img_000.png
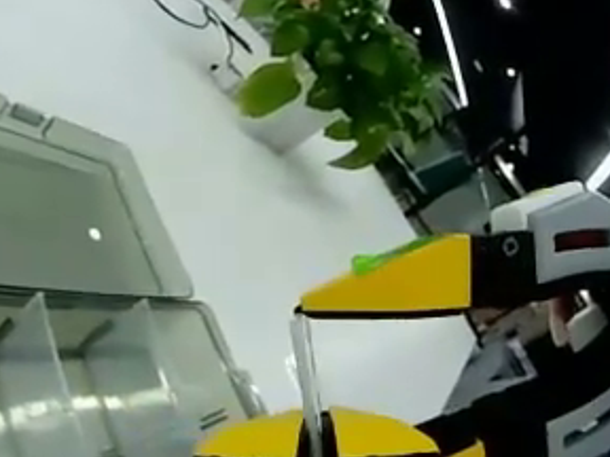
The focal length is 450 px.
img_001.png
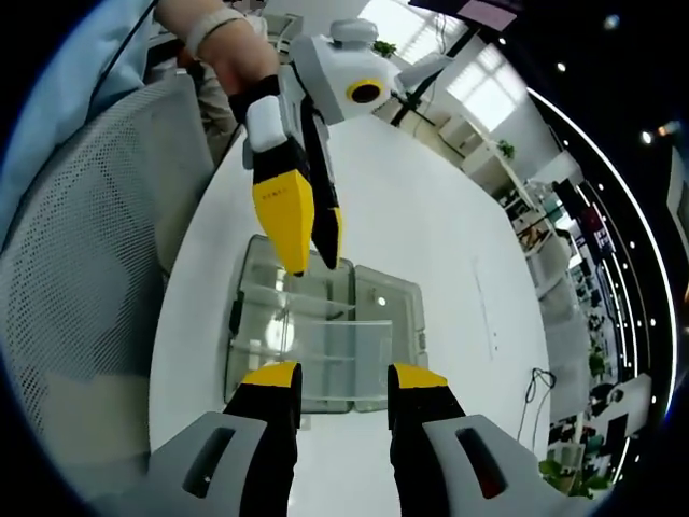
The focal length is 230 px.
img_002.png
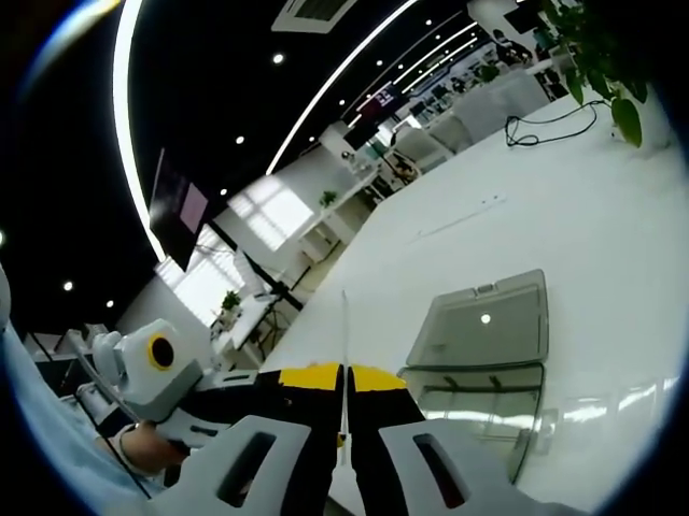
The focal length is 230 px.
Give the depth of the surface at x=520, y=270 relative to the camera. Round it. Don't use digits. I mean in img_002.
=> Twenty-four centimetres.
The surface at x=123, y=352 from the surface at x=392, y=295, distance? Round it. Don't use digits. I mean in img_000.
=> Fourteen centimetres.
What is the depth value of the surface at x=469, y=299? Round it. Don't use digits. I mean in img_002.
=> Twenty-six centimetres.
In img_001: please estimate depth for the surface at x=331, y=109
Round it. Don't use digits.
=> Fifteen centimetres.
